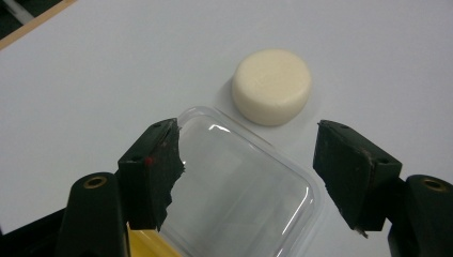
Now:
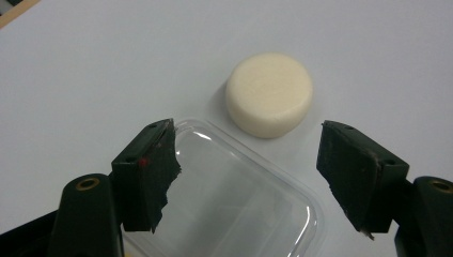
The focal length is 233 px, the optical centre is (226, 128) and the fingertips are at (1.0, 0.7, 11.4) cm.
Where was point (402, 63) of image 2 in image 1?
[398, 63]
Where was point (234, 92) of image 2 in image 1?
[240, 82]
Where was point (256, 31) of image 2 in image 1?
[262, 33]
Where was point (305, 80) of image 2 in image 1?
[304, 72]
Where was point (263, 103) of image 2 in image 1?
[266, 91]
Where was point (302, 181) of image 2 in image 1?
[303, 163]
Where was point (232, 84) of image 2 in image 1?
[238, 75]
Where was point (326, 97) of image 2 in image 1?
[325, 92]
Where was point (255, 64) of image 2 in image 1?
[260, 58]
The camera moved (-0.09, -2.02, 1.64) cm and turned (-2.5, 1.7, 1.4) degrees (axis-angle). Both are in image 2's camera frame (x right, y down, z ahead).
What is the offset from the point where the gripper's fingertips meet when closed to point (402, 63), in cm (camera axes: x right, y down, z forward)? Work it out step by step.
Match in image 1: (398, 63)
Lens distortion: small
With the camera's turn undone = (398, 63) rotated by (2.5, -1.7, -1.4) degrees = (388, 49)
Parallax in x = 388 - 402 = -14 px
Pixels from centre = 388 - 226 = 162 px
Depth = (focal length * move right - pixels from centre * move ahead) / parallax = (233 * (-0.09) - 162 * 1.64) / (-14) = (-20.97 - 265.68) / (-14) = -286.65 / (-14) = 20.5 cm
Right of the camera ~ 15.7 cm
Down from the camera ~ -5.8 cm
Offset = (right, down, depth) - fingertips = (15.7, -5.8, 20.5) - (1.0, 0.7, 11.4) = (14.7, -6.5, 9.1) cm
If I closed now, would that point be between the fingertips? no
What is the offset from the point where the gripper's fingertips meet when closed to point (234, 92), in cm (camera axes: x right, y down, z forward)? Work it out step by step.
Match in image 1: (240, 82)
Lens distortion: small
With the camera's turn undone = (240, 82) rotated by (2.5, -1.7, -1.4) degrees = (232, 71)
Parallax in y = 71 - 92 = -21 px
Pixels from centre = 71 - 128 = -57 px
Depth = (focal length * move down - pixels from centre * move ahead) / parallax = (233 * (-2.02) - (-57) * 1.64) / (-21) = (-470.66 - (-93.48)) / (-21) = -377.18 / (-21) = 18.0 cm
Right of the camera = (x - centre x) * depth / focal length = (234 - 226) * 18.0 / 233 = 0.6 cm
Down from the camera = (y - centre y) * depth / focal length = (92 - 128) * 18.0 / 233 = -2.8 cm
Offset = (right, down, depth) - fingertips = (0.6, -2.8, 18.0) - (1.0, 0.7, 11.4) = (-0.4, -3.5, 6.6) cm
If I closed now, would that point be between the fingertips? no
